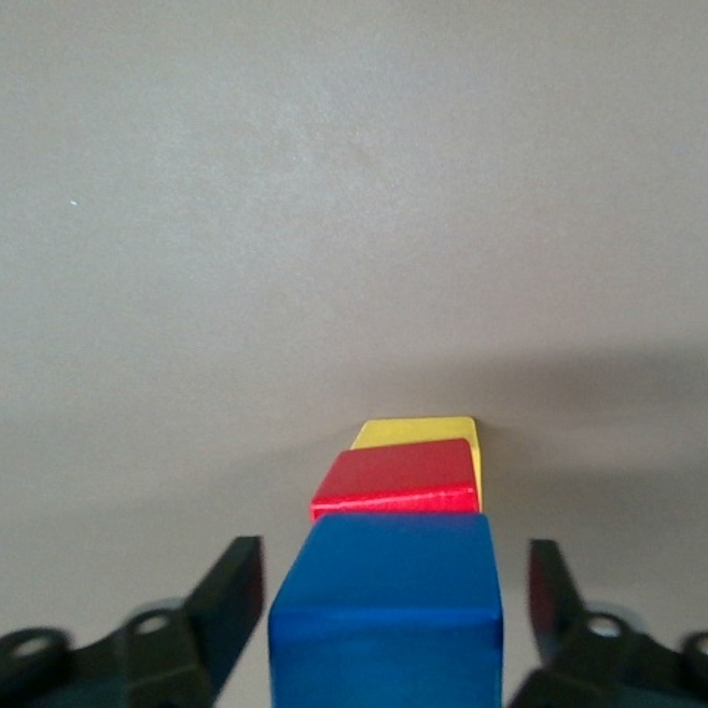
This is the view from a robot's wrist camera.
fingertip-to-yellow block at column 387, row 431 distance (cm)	8.6
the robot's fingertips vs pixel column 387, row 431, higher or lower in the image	lower
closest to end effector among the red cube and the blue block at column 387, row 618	red cube
